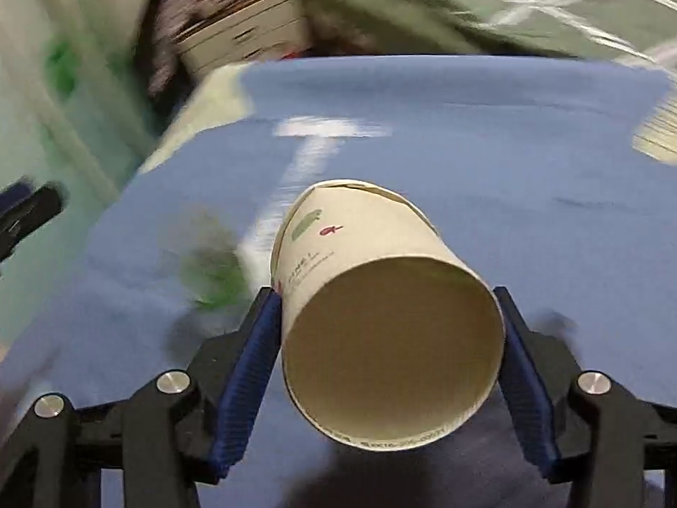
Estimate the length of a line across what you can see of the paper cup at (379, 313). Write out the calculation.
Actual size ≈ 4.9 cm
Opposite edges: (282, 325), (495, 300)
Size in pixels = √((495 − 282)² + (325 − 300)²) = 214 px
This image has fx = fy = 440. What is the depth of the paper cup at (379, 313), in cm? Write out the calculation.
Depth = focal length × actual size ÷ size in pixels = 440 × 4.9 ÷ 214 = 10.1 cm
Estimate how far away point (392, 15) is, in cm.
122.6
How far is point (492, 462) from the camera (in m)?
0.19
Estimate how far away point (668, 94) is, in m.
0.32
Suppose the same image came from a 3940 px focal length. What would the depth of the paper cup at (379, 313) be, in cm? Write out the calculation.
Depth = focal length × actual size ÷ size in pixels = 3940 × 4.9 ÷ 214 = 90.2 cm
